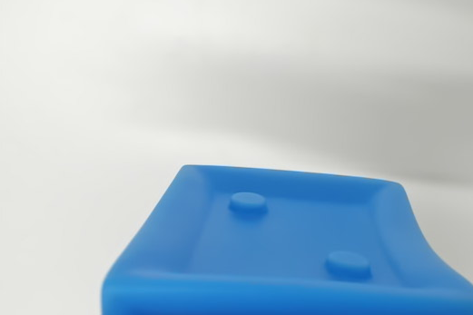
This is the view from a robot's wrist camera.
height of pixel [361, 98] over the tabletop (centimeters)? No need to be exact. About 0cm.
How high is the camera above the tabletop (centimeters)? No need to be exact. About 25cm.
